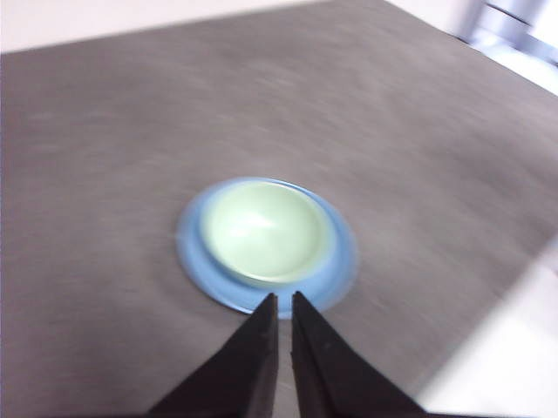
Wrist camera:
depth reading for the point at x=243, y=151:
60.4 cm.
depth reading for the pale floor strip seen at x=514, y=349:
44.6 cm.
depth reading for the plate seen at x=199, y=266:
44.8 cm.
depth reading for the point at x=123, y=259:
44.8 cm.
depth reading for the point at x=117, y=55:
73.1 cm.
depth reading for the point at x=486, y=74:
91.3 cm.
